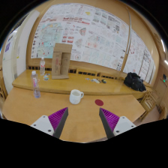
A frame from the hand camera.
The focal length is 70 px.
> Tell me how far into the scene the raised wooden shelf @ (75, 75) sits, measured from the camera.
93cm
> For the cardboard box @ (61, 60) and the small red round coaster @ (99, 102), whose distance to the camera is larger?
the cardboard box
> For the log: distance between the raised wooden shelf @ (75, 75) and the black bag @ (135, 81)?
107cm
